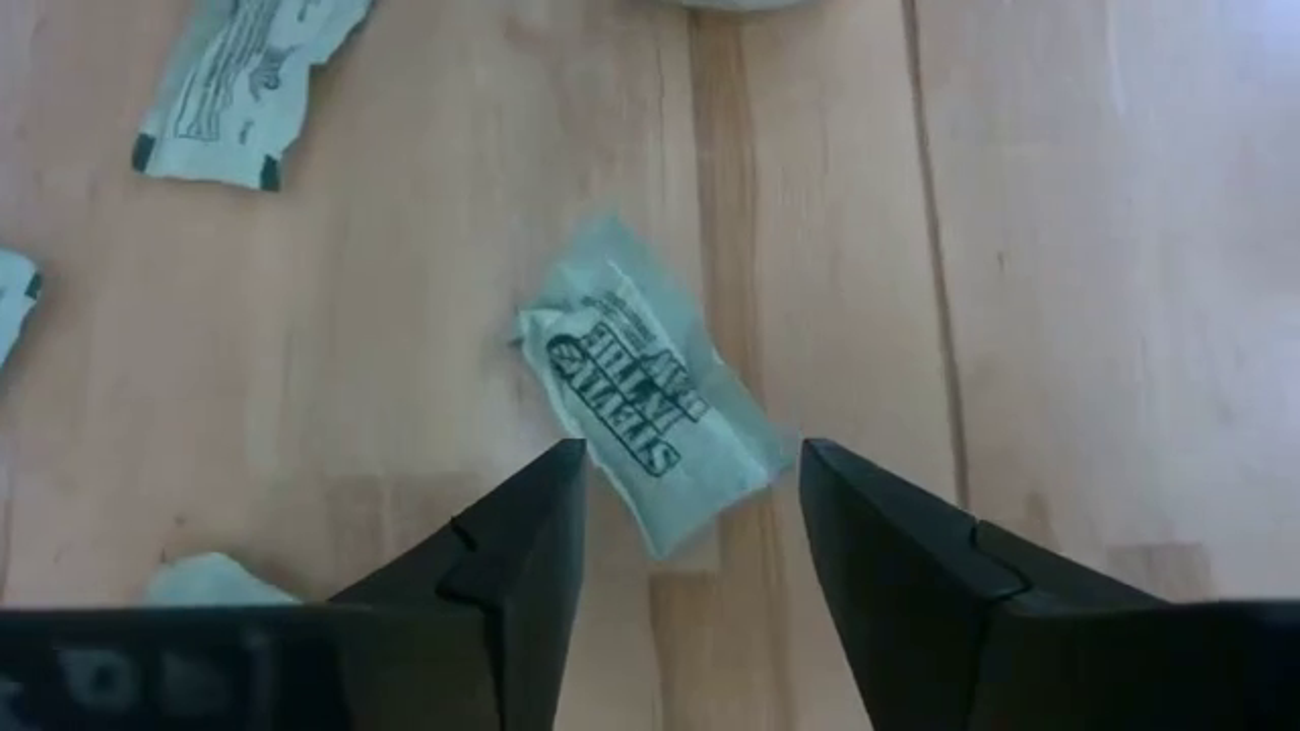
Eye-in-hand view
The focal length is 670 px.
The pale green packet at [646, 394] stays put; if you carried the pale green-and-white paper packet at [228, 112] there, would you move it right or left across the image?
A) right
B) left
A
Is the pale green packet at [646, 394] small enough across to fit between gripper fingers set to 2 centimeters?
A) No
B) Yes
A
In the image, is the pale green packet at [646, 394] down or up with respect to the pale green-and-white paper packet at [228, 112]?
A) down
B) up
A
